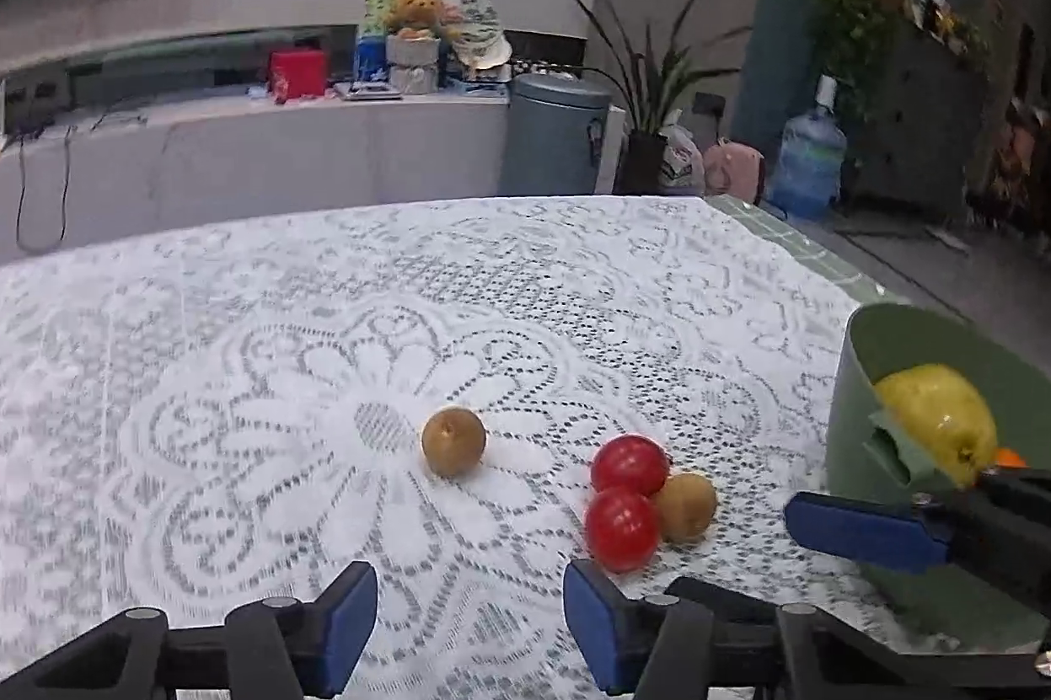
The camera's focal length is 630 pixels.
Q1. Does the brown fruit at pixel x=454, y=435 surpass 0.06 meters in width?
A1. no

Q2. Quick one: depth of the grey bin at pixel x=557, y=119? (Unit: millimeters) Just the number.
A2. 1363

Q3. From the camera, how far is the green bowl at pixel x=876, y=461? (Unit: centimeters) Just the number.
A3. 18.9

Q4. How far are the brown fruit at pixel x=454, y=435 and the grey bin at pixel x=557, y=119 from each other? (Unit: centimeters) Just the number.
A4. 134.6

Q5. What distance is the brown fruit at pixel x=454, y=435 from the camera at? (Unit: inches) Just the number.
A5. 10.0

